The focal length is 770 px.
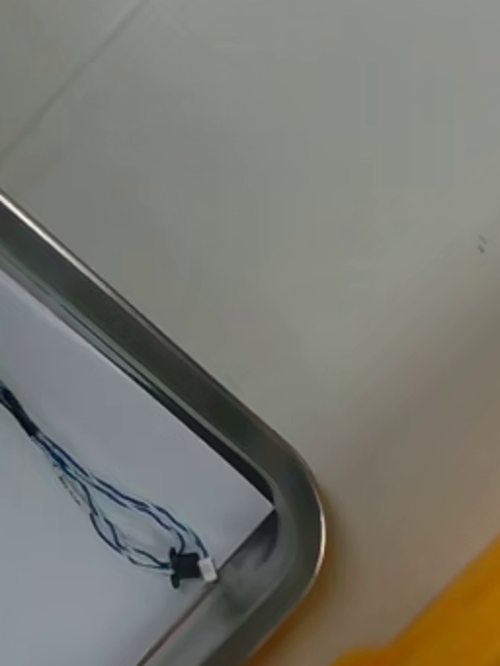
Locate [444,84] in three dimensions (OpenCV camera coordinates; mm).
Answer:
(67, -84, 275)

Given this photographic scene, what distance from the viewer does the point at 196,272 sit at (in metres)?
0.277

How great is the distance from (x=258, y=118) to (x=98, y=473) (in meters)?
0.136

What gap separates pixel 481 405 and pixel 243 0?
16.1 centimetres

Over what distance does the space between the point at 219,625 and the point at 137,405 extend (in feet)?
0.270

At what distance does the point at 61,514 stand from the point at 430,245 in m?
0.163

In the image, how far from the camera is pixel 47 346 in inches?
10.86

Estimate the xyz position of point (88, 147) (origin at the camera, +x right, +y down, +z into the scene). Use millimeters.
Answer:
(-55, -62, 277)

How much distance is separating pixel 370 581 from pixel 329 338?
9.1cm

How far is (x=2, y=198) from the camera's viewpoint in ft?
0.809

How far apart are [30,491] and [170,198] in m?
0.115

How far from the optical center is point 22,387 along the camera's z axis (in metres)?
0.276

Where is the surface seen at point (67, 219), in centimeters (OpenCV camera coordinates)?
(-6.3, -3.8, 27.7)

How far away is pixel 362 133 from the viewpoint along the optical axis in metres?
0.275

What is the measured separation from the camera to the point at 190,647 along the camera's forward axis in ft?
0.850

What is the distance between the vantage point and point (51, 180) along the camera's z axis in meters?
0.277

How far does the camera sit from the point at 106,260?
0.277 m

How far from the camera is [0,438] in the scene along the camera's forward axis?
0.907ft
